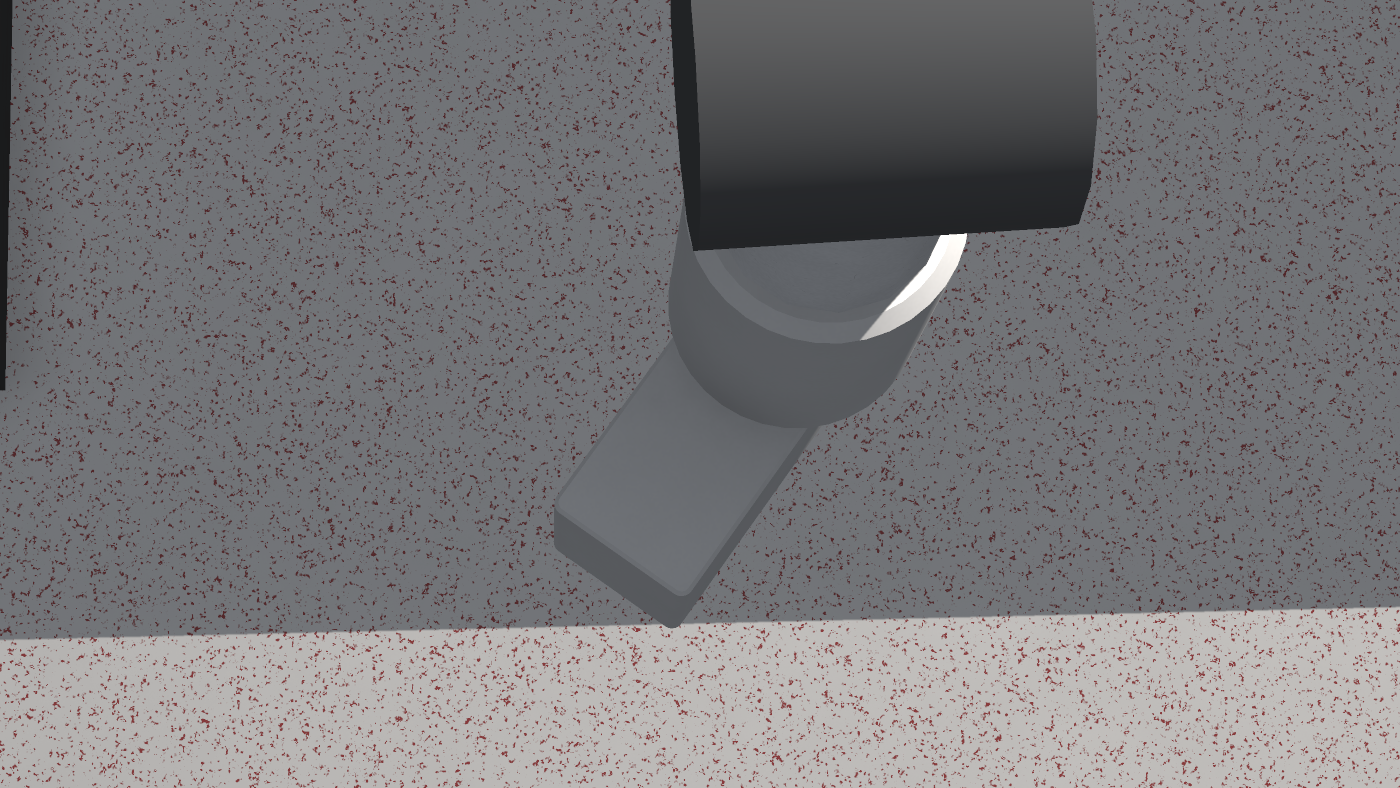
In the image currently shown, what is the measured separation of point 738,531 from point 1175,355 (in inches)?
41.14

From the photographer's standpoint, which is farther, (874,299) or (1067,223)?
(874,299)

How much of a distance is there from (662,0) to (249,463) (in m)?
0.35

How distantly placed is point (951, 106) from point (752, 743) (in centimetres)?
115.2

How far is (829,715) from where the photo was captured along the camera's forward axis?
1545mm

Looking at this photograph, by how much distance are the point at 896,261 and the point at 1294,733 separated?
113.8cm

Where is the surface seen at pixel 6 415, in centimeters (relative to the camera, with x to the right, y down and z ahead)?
(-37.8, 1.2, 155.5)

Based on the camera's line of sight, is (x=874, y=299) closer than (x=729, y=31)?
No

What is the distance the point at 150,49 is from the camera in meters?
1.60

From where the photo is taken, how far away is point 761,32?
0.41m

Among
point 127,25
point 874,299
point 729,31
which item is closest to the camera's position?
point 729,31

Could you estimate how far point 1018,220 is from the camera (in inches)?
16.91

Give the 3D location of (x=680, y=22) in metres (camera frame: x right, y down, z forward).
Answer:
(-0.003, -0.057, 0.435)

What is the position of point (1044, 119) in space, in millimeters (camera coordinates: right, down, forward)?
(50, -40, 413)

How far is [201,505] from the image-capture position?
5.088 ft

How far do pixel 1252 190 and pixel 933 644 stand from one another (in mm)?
318

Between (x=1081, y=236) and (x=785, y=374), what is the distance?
3.609ft

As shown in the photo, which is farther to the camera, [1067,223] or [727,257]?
[727,257]

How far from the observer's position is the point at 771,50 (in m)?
0.41

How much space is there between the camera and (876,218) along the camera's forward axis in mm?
425

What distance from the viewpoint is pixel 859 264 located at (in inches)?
18.47

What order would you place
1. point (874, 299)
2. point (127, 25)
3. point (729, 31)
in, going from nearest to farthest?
point (729, 31), point (874, 299), point (127, 25)

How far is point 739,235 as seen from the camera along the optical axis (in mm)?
426
